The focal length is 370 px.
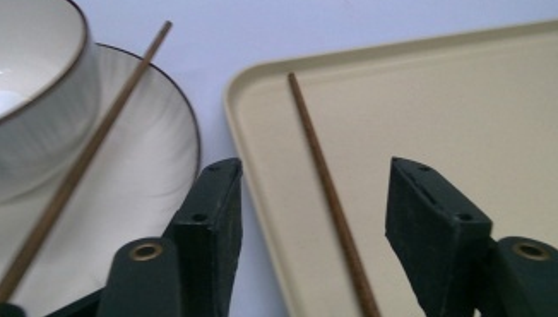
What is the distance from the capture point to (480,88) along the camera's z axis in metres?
0.258

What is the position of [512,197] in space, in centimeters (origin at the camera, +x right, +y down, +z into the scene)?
(12.7, 2.2, 20.1)

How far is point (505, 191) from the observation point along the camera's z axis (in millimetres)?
204

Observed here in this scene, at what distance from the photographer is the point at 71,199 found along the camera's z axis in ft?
0.590

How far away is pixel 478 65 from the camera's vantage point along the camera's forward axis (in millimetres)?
273

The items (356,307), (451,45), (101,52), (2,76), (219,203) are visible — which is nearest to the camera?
(219,203)

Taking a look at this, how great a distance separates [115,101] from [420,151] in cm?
17.4

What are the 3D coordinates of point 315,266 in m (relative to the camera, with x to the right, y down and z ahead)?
(0.017, 0.050, 0.170)

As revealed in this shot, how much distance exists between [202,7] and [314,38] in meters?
0.094

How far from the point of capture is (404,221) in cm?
9.1

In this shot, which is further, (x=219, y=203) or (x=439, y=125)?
(x=439, y=125)

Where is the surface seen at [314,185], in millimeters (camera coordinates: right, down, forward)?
(19, 15, 198)

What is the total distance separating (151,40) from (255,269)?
18.6 centimetres

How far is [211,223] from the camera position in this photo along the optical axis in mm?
71

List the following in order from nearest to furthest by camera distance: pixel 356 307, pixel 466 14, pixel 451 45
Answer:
pixel 356 307, pixel 451 45, pixel 466 14

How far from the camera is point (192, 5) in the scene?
300mm

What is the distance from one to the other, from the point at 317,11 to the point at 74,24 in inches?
7.73

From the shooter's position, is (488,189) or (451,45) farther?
(451,45)

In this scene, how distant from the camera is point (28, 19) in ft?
0.593

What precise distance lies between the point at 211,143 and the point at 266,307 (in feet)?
0.320

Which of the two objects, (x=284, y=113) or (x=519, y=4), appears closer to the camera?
(x=284, y=113)

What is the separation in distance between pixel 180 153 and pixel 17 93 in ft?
0.300

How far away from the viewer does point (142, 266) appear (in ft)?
0.211
